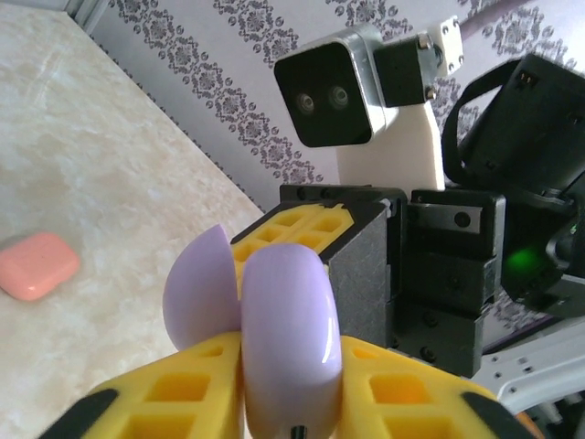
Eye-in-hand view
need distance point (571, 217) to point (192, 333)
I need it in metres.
0.207 metres
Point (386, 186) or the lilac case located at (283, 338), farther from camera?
Point (386, 186)
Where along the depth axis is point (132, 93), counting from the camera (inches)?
22.5 inches
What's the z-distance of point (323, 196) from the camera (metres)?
0.167 metres
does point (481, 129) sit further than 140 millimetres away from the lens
Yes
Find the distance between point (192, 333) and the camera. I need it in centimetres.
9.1 centimetres
